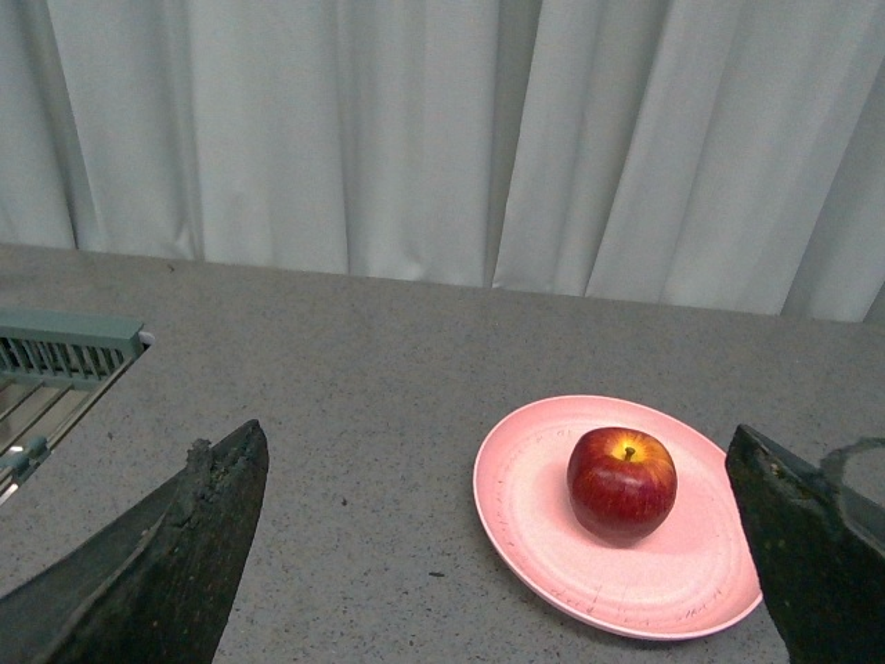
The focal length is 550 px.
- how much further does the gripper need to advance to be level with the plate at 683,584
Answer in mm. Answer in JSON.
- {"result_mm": 173}
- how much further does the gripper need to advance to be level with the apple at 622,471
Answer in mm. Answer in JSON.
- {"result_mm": 209}
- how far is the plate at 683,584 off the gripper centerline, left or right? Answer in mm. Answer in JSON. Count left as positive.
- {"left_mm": -163}
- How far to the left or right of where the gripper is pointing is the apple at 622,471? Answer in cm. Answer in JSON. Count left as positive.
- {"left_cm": -11.7}
